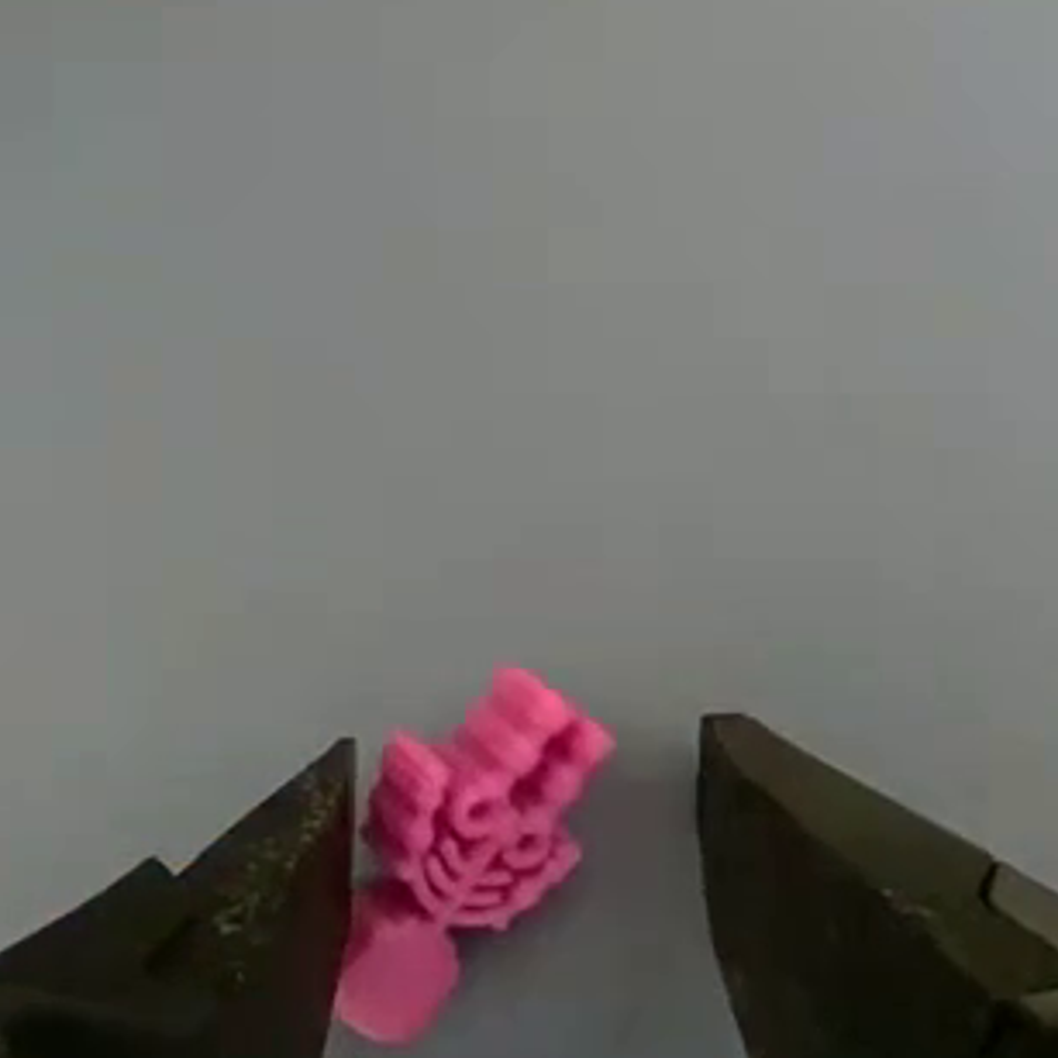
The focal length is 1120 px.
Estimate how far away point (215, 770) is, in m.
0.110
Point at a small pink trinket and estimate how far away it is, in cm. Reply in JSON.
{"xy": [470, 801], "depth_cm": 9.4}
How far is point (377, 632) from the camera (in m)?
0.112
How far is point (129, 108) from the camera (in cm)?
13.3
